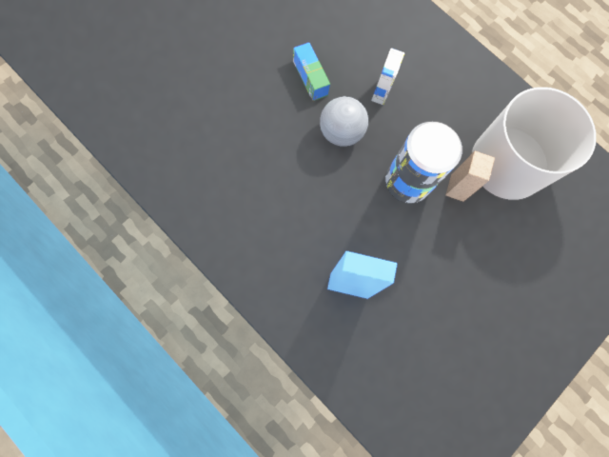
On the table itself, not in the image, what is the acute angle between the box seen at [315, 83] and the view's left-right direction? approximately 66 deg
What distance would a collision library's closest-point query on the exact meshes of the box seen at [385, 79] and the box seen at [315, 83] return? approximately 6.5 cm
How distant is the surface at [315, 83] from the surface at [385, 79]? approximately 9.9 cm
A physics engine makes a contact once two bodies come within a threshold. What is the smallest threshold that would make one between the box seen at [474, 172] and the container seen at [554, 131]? approximately 1.1 cm
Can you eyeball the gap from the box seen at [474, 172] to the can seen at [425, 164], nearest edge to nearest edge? approximately 2.3 cm
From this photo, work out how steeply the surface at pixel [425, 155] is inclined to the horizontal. approximately 0 deg
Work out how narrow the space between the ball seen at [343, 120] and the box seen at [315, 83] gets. approximately 2.8 cm
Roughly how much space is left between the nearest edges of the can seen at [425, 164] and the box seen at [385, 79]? approximately 9.1 cm
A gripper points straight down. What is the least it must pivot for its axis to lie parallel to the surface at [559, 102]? approximately 1 deg
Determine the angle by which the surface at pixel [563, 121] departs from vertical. approximately 1 deg
